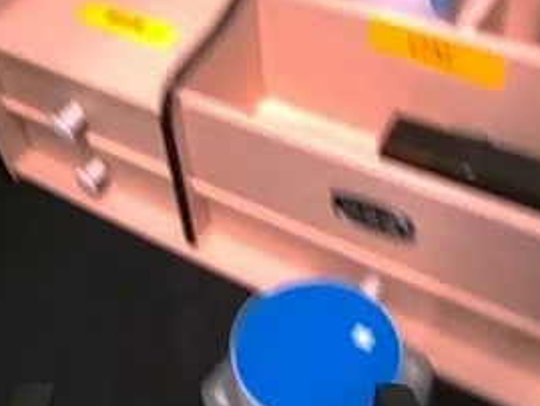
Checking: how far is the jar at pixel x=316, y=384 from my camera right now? 250 millimeters
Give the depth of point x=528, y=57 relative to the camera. 267 millimeters
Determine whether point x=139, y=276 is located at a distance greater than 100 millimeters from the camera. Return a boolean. True
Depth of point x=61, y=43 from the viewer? 324 millimeters
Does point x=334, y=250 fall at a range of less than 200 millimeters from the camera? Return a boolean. False
